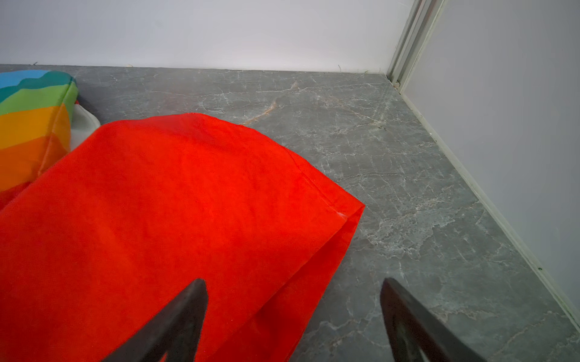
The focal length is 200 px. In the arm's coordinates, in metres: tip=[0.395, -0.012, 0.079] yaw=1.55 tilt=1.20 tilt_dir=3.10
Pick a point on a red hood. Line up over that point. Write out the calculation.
Red hood: at (175, 204)
Where the gripper would land: (287, 314)
Gap right in the picture ≈ -0.089 m
Gap up in the picture ≈ 0.066 m
Picture right, in the arm's axes = (cos(yaw), sin(yaw)) = (cos(1.55), sin(1.55)) = (0.021, 1.000)
Picture up, in the arm's axes = (-sin(yaw), cos(yaw)) = (-1.000, 0.021)
Move = gap right * picture right + gap up * picture up = -0.089 * (0.021, 1.000) + 0.066 * (-1.000, 0.021) = (-0.068, -0.088) m
Target = tip + move = (0.395, -0.012) + (-0.068, -0.088) = (0.327, -0.100) m
Distance to move = sqrt((-0.068)^2 + (-0.088)^2) = 0.111 m
Lined up to begin with (within 0.02 m)? 0.111 >= 0.02, so no
